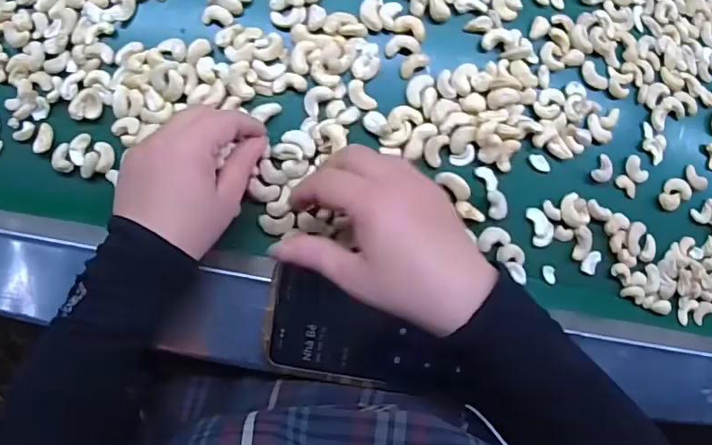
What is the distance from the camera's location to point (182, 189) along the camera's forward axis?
29.9cm

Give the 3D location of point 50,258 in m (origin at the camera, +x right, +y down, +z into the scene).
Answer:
(-0.210, 0.021, 0.341)

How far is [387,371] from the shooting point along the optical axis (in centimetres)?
35.0

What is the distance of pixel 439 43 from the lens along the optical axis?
1.281 ft

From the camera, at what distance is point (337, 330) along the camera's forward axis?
345 mm

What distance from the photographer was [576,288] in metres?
0.403

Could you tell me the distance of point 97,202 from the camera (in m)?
0.359

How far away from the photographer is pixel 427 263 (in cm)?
28.6

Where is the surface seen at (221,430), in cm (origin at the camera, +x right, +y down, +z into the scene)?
(-5.5, 8.6, 21.3)

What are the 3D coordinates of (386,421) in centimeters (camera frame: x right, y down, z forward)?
(1.5, 8.7, 23.3)

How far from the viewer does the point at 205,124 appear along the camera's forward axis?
311 mm

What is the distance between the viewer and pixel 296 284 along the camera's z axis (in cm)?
34.1
